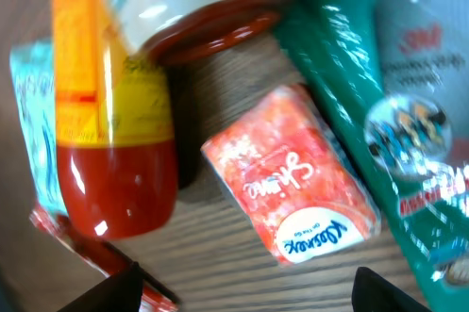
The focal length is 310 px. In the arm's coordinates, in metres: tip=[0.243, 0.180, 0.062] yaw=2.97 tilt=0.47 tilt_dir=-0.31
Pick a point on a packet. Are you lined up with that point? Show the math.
Packet: pixel (303, 199)
Spot straight below the gripper: (295, 214)
Gap right in the image ≈ 0.003 m
Gap up in the image ≈ 0.008 m
Image right, in the arm's axes = (cos(yaw), sin(yaw)) = (cos(2.97), sin(2.97)) = (-0.985, 0.171)
Image up, in the arm's axes = (-sin(yaw), cos(yaw)) = (-0.171, -0.985)
Move = gap right · image right + gap up · image up = 0.003 · (-0.985, 0.171) + 0.008 · (-0.171, -0.985) = (-0.004, -0.007) m
New position = tip + move = (0.243, 0.180) + (-0.004, -0.007) = (0.239, 0.173) m
Distance to move = √((-0.004)² + (-0.007)²) = 0.008 m
Lined up (within 0.02 m)? 0.008 < 0.02, so yes
